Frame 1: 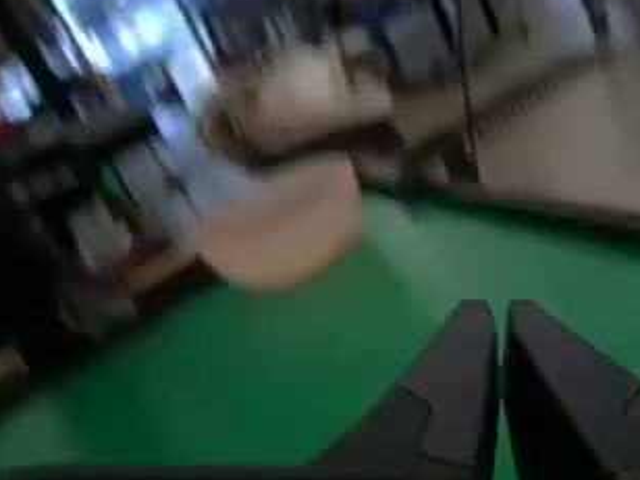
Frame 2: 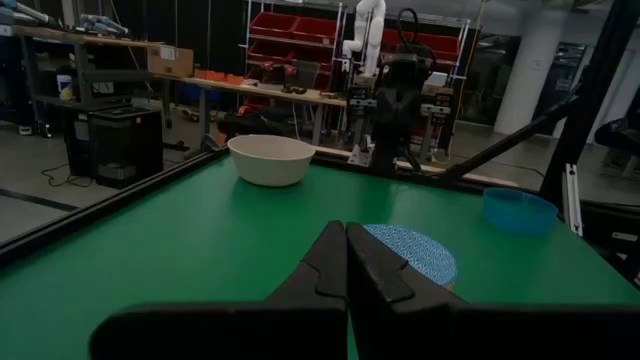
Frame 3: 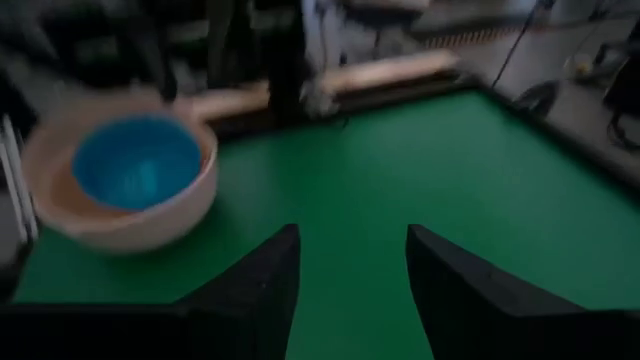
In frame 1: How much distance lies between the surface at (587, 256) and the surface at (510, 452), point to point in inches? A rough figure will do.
~7 in
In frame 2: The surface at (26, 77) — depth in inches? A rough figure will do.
About 112 in from the camera.
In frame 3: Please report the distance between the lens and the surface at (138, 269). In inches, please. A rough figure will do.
14 in or so.
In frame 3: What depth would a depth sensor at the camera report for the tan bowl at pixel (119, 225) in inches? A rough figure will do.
12 in, roughly.
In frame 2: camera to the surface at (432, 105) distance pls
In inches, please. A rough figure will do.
The surface at (432, 105) sits about 22 in away.
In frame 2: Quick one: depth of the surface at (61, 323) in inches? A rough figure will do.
Maybe 11 in.
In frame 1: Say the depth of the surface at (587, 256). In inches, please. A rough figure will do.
The surface at (587, 256) sits about 18 in away.
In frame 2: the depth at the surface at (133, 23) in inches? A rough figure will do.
Estimated at 149 in.
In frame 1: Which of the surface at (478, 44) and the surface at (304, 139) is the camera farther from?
The surface at (478, 44) sits farther back.
